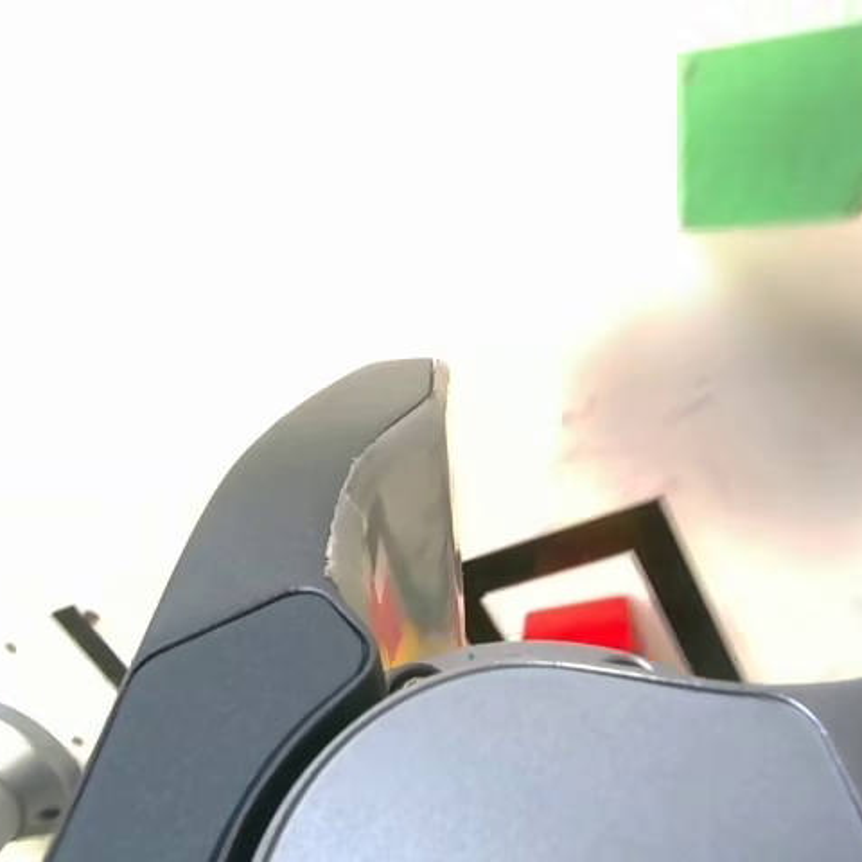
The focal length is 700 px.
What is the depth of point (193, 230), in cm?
23.7
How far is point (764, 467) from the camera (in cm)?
22.9
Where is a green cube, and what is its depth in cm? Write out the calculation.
Location: (776, 112)
Endpoints: (777, 41), (786, 223)
Span in pixels = sqrt((786 - 777)^2 + (223 - 41)^2) = 182 px
True span: about 3.7 cm
Distance from the camera = focal length * true span / span in pixels = 700 * 3.7 / 182 = 14.2 cm
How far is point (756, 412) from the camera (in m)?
0.222
